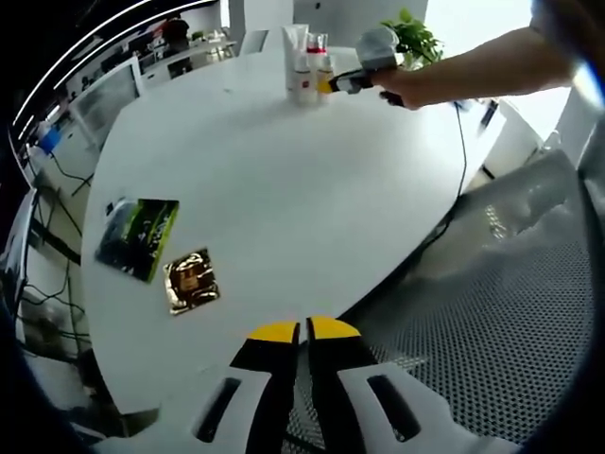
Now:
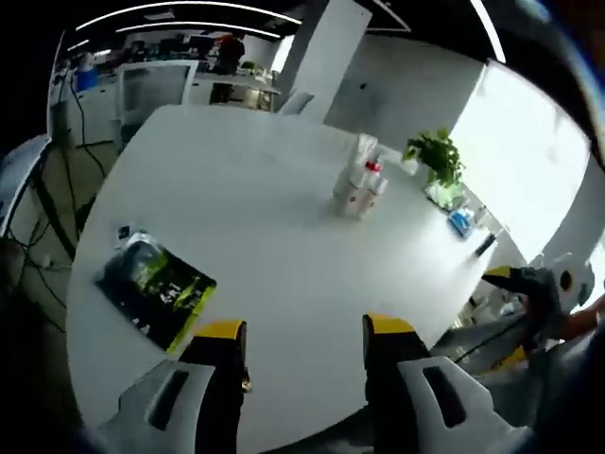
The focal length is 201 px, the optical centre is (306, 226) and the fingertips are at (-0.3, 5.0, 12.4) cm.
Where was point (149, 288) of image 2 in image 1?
[130, 235]
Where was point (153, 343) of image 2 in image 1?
[138, 279]
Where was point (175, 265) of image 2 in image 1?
[148, 206]
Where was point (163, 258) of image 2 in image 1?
[138, 206]
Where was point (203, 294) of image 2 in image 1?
[170, 216]
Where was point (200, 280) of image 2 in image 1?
[167, 206]
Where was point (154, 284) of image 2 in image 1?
[133, 230]
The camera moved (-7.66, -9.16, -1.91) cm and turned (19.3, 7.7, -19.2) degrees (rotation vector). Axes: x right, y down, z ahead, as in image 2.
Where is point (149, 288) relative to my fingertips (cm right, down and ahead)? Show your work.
In image 1: (130, 235)
Lens distortion: too large to triangulate
Depth ≈ 18.7 cm
Right of the camera ≈ -19.7 cm
Down from the camera ≈ 7.7 cm
Offset = (right, down, depth) - fingertips = (-19.7, 7.7, 18.7) - (-0.3, 5.0, 12.4) = (-19.4, 2.7, 6.3) cm
Is that point where the fingertips would close? no
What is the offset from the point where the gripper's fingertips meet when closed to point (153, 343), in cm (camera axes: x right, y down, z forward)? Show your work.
In image 1: (138, 279)
Lens distortion: too large to triangulate
Depth ≈ 14.6 cm
Right of the camera ≈ -17.1 cm
Down from the camera ≈ 13.1 cm
Offset = (right, down, depth) - fingertips = (-17.1, 13.1, 14.6) - (-0.3, 5.0, 12.4) = (-16.8, 8.1, 2.2) cm
Is that point where the fingertips would close? no
